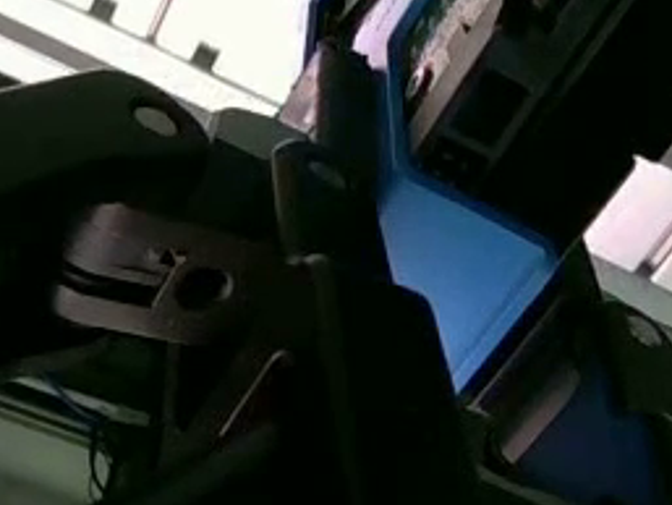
From the camera's point of view, is point (670, 312) more than 70 cm away?
no

What's the camera's distance to point (210, 296)? Tell me briefly.
Close to 11.4 cm.

which one closer to camera, point (597, 388) or point (477, 490)? Tell me briefly.
That would be point (477, 490).

I want to know how far point (210, 296) is from point (670, 312). Tell me briefly.
Straight line: 35.8 cm.

What's the range from the camera to point (56, 286)? Tell me briefly.
10.8 cm, roughly.

Check: point (655, 485) nearer than 6 cm to camera?
no

Depth of point (166, 155) from the viewer? Tell me briefly.
That's 10.6 cm.

